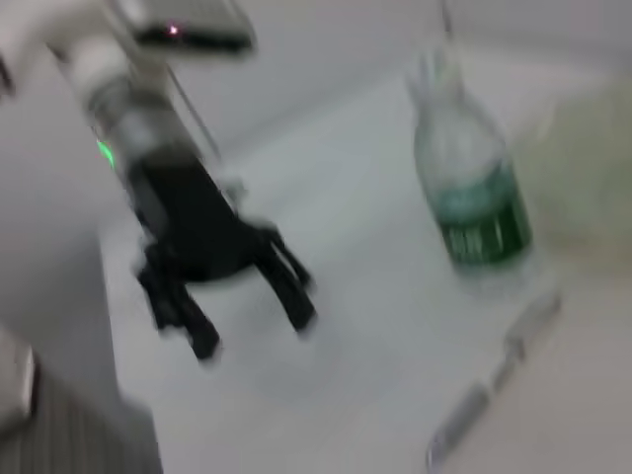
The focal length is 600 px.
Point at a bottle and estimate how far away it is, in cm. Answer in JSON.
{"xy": [461, 155], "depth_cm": 37.5}
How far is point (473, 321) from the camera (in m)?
0.428
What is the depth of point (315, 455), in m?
0.383
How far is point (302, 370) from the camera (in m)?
0.453
